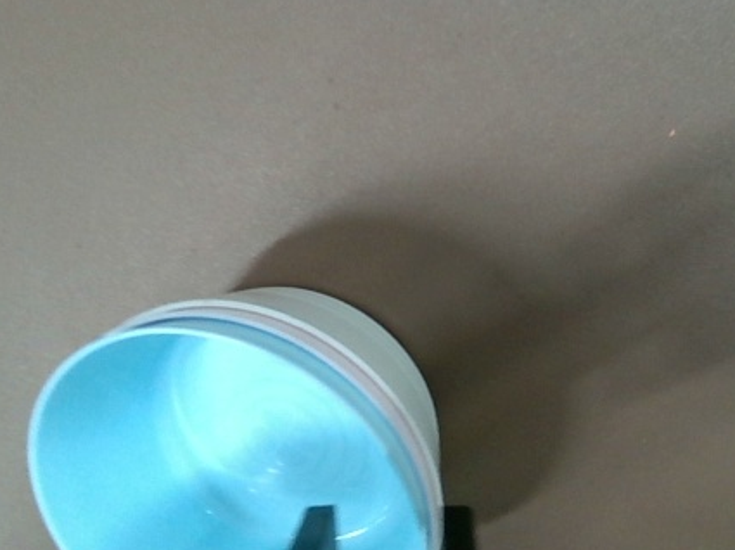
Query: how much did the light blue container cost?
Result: can't tell its price from the photo.
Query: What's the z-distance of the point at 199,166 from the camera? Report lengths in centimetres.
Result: ~21.1 cm
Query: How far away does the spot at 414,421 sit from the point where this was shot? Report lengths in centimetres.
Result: ~16.3 cm
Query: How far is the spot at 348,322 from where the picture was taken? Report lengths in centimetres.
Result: ~18.4 cm
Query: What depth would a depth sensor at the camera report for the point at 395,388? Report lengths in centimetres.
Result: ~16.6 cm
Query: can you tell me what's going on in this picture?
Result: a stack of round plastic cups or bowls with a light blue one on top sits on a plain brownish-grey surface, casting a shadow, with dark gripper tips at the bottom edge.
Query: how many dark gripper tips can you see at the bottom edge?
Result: two
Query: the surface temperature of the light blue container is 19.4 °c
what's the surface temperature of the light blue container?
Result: 19.4 °c
